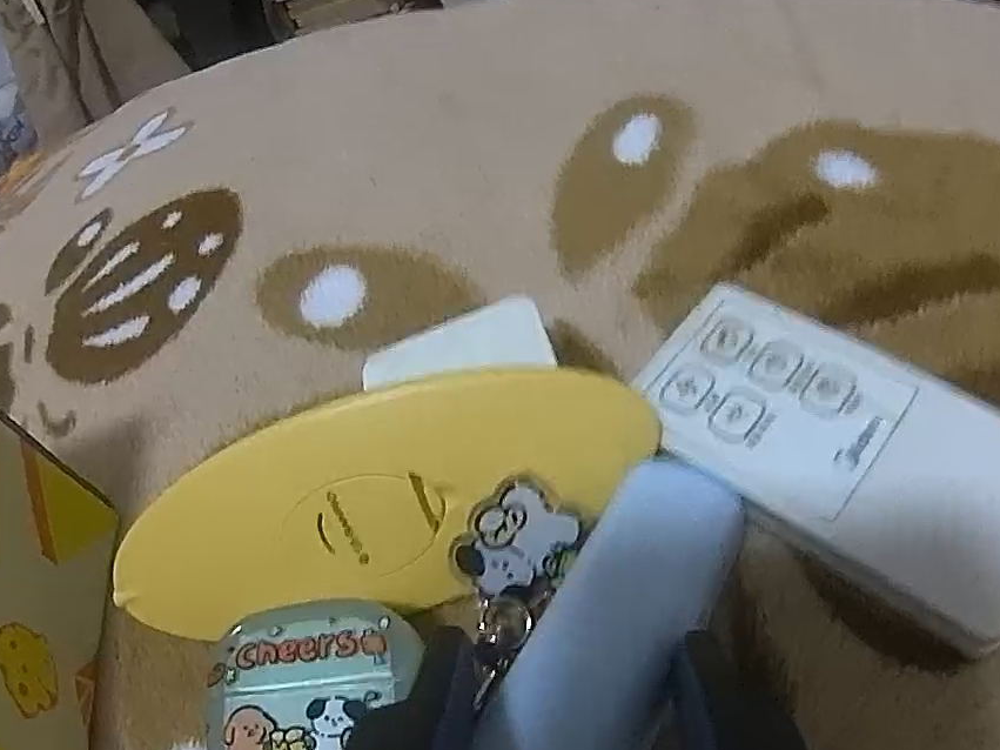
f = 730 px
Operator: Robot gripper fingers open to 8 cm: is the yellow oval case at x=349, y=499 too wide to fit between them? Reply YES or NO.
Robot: NO.
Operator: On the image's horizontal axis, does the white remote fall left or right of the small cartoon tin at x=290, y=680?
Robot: Right.
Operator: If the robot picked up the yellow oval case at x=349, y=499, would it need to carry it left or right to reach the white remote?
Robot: Right.
